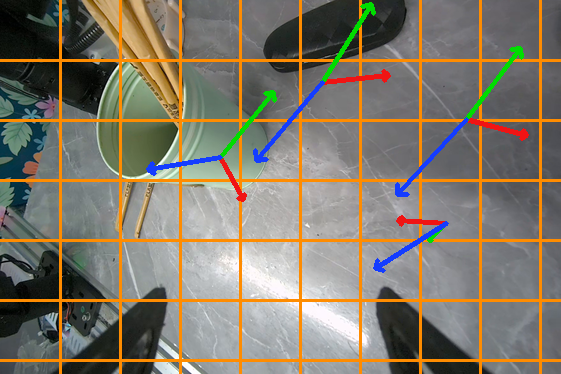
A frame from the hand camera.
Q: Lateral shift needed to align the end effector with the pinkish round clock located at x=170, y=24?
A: Left 15.7cm.
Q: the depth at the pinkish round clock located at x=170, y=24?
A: 35.0cm.
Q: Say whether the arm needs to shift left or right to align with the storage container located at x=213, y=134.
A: Left.
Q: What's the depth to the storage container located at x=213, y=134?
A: 18.8cm.
